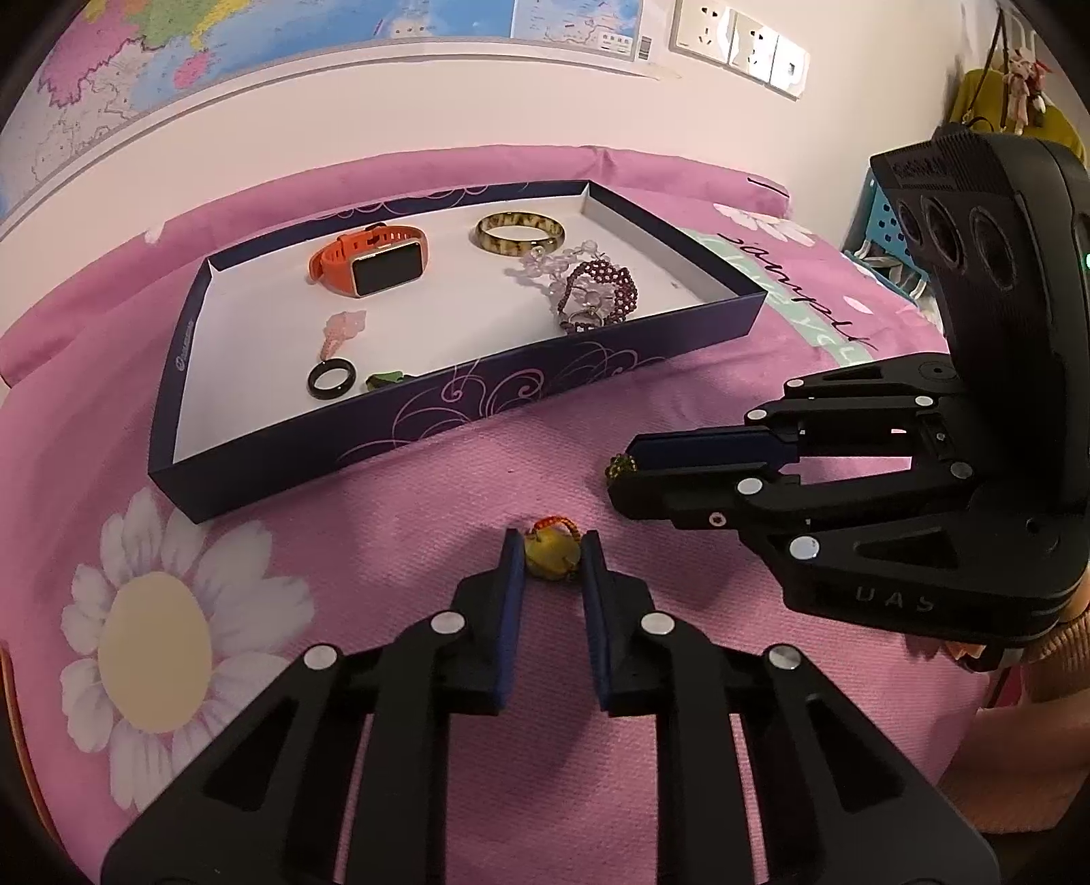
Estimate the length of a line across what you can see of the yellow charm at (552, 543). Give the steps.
Actual size: about 2.0 cm
Opposite edges: (552, 516), (552, 581)
Apparent size = 581 - 516 = 65 px
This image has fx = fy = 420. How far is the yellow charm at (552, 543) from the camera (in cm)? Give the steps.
Distance from the camera = focal length * actual size / apparent size = 420 * 2.0 / 65 = 12.9 cm
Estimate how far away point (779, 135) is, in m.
0.415
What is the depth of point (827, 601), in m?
0.074
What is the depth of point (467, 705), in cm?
6.6
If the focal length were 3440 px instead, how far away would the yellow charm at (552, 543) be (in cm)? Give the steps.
Distance from the camera = focal length * actual size / apparent size = 3440 * 2.0 / 65 = 105.8 cm
